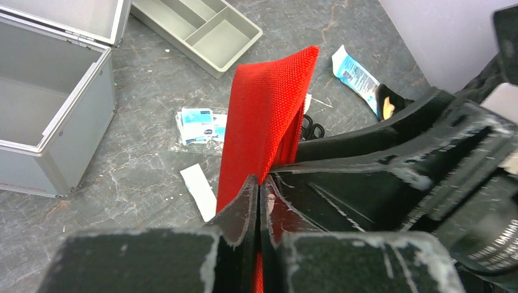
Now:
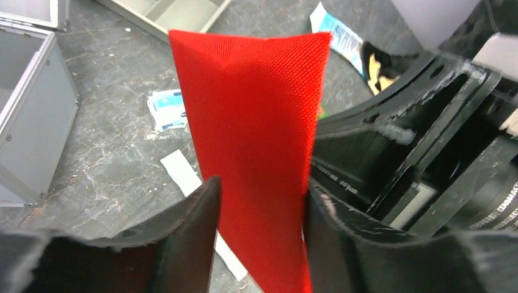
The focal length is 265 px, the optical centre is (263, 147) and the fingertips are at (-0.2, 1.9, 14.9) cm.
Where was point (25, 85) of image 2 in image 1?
[82, 90]
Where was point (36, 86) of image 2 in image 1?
[89, 92]
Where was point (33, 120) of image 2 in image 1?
[80, 121]
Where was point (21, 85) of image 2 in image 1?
[78, 89]
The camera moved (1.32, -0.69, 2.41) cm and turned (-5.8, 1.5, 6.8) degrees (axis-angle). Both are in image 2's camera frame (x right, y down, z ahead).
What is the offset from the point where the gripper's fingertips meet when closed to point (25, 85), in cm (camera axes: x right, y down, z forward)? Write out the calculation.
Match in image 1: (82, 90)
Lens distortion: small
Without the rotation = (82, 90) rotated by (5.8, -1.5, -6.8) degrees = (60, 83)
Parallax in x = 60 - 25 = 35 px
Pixels from centre = 60 - 263 = -203 px
Depth = (focal length * move right - pixels from centre * move ahead) / parallax = (265 * 1.32 - (-203) * 2.41) / 35 = (349.8 - (-489.23)) / 35 = 839.03 / 35 = 24.0 cm
Right of the camera: about -21.8 cm
Down from the camera: about -5.7 cm
Offset = (right, down, depth) - fingertips = (-21.8, -5.7, 24.0) - (-0.2, 1.9, 14.9) = (-21.6, -7.6, 9.1) cm
Would the fingertips close on that exact spot? no
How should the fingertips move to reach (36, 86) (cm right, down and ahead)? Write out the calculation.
Match in image 1: (89, 92)
Lens distortion: small
Without the rotation = (89, 92) rotated by (5.8, -1.5, -6.8) degrees = (68, 85)
Parallax in x = 68 - 36 = 32 px
Pixels from centre = 68 - 263 = -195 px
Depth = (focal length * move right - pixels from centre * move ahead) / parallax = (265 * 1.32 - (-195) * 2.41) / 32 = (349.8 - (-469.95)) / 32 = 819.75 / 32 = 25.6 cm
Right of the camera: about -22.2 cm
Down from the camera: about -6.0 cm
Offset = (right, down, depth) - fingertips = (-22.2, -6.0, 25.6) - (-0.2, 1.9, 14.9) = (-22.0, -7.9, 10.7) cm
Would the fingertips close on that exact spot? no
